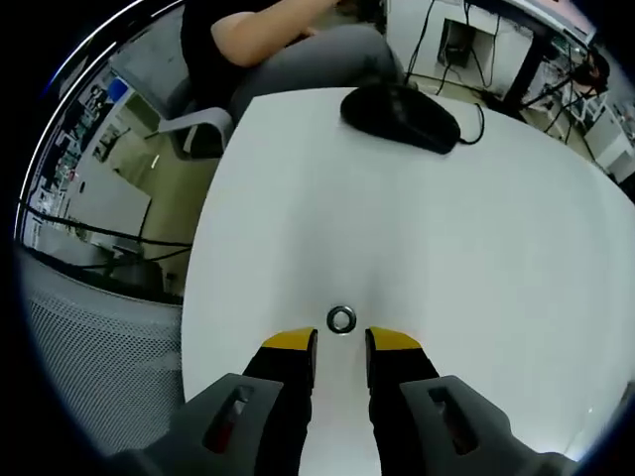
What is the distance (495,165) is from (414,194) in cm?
10.4

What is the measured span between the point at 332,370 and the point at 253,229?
0.12 m

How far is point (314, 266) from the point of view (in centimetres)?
14.6

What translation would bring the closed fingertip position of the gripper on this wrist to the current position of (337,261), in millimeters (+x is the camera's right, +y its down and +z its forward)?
(-8, -38, 17)

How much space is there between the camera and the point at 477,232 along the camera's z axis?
0.448 ft

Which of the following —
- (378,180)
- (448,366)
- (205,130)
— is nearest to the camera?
(448,366)

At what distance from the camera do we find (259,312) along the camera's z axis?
140 mm

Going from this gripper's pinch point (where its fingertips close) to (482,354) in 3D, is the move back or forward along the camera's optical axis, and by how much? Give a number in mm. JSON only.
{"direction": "back", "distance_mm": 19}

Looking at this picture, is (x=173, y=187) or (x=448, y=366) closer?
(x=448, y=366)

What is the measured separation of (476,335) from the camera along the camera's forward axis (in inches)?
4.50

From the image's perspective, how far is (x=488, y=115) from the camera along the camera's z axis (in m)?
0.17

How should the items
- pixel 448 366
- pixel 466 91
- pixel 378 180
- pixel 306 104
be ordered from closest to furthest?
pixel 448 366, pixel 378 180, pixel 306 104, pixel 466 91

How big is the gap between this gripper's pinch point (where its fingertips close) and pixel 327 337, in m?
0.02

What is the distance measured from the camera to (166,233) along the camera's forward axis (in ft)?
3.28

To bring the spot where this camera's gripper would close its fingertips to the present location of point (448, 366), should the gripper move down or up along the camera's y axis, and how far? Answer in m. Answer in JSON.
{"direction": "down", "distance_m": 0.037}

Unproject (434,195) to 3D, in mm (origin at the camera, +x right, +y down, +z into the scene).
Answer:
(80, -32, 150)

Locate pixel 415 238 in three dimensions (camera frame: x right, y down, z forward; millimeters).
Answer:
(59, 1, 142)

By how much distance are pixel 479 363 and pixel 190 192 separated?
1428 millimetres

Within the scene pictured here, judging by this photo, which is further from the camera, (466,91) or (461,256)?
(466,91)

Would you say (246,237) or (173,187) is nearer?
(246,237)

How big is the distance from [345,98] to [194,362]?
0.28 meters

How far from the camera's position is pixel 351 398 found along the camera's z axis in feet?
0.38

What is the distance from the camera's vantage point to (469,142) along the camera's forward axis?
0.517 ft

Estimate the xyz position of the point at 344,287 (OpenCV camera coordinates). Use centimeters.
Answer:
(0.8, 3.4, 13.9)

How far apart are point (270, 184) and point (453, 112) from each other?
8.26 inches

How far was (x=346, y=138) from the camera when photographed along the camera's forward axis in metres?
0.18

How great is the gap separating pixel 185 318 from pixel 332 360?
0.448 ft
